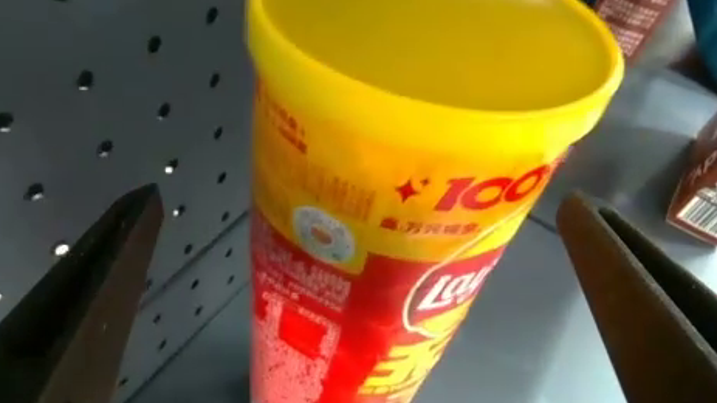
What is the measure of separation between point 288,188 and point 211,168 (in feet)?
0.384

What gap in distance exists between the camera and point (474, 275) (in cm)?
11.0

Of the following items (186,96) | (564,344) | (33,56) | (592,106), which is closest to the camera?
(592,106)

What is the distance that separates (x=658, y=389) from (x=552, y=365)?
0.208 meters

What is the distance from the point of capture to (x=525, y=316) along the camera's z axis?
0.991 feet

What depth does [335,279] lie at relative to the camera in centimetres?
10.8

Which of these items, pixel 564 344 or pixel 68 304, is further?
pixel 564 344

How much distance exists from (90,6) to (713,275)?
0.394 metres

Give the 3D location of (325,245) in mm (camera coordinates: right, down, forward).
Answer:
(-7, 9, 102)

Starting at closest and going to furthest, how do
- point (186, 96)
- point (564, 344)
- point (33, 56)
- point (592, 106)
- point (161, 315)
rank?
point (592, 106) < point (33, 56) < point (186, 96) < point (161, 315) < point (564, 344)

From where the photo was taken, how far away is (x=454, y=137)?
78 millimetres

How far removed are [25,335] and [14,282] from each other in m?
0.081

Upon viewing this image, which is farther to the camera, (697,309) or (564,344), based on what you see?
(564,344)

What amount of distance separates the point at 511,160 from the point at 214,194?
0.159 meters

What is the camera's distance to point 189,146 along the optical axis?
0.607 feet

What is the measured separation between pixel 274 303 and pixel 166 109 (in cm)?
8.1

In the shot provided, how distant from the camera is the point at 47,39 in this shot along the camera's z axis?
0.116m

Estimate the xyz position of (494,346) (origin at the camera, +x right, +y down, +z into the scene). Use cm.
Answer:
(7.6, 8.1, 28.4)

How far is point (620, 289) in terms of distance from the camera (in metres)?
0.103

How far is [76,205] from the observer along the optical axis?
0.486 feet

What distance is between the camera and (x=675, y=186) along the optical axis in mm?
412

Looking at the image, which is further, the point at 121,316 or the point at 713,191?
the point at 713,191

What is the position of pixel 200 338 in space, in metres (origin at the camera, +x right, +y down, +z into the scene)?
(-0.084, 0.072, 0.258)
